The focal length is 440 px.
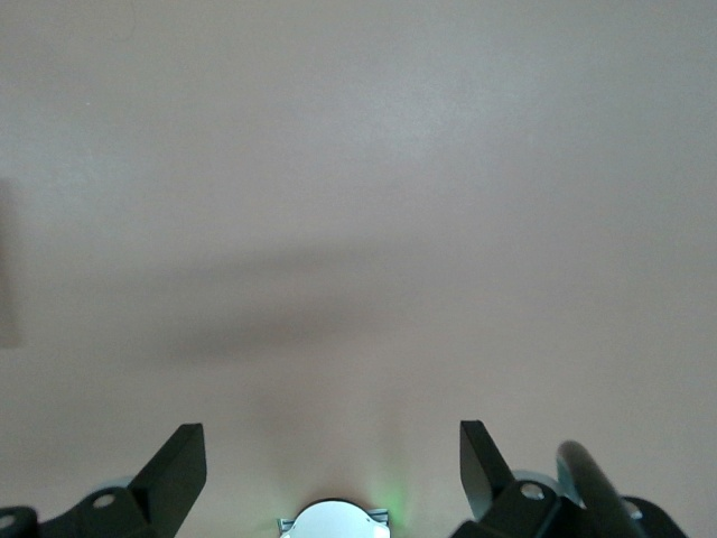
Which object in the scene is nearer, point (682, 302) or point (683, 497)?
point (682, 302)

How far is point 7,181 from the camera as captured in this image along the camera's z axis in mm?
613

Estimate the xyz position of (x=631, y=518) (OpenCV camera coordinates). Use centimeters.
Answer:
(5.8, 5.3, 9.2)

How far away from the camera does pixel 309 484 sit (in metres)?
0.72

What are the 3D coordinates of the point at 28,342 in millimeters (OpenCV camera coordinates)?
(-519, 112, 669)

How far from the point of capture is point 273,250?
63.4 cm

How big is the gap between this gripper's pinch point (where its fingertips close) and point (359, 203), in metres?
0.48

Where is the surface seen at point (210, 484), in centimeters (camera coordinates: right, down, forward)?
(-25.5, 36.0, 72.4)

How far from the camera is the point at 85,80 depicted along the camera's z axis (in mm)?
583

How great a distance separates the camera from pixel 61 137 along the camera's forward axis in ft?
1.97

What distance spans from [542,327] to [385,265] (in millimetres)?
259

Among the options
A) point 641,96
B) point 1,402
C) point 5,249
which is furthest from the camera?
point 1,402

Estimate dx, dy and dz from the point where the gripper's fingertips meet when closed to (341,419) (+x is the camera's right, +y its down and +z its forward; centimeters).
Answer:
(-2.2, 18.0, 53.2)

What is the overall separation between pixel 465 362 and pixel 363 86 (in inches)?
16.94

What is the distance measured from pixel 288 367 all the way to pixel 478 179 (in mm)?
399

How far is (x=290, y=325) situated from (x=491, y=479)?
56.5cm

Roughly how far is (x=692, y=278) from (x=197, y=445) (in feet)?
2.43

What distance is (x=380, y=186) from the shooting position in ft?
2.01

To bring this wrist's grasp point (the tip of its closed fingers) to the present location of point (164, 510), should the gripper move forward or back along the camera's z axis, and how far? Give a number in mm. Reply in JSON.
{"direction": "back", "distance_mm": 45}

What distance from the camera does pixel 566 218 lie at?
2.036ft

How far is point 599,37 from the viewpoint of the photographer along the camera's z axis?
56.7 centimetres

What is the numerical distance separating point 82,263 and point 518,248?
0.65 metres

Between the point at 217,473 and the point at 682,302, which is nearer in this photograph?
the point at 682,302

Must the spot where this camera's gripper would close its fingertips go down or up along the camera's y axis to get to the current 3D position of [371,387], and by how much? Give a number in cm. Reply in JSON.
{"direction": "down", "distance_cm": 12.4}

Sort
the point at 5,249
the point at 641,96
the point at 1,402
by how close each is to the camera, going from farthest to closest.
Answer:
the point at 1,402 > the point at 5,249 > the point at 641,96

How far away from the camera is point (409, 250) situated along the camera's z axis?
24.92 inches
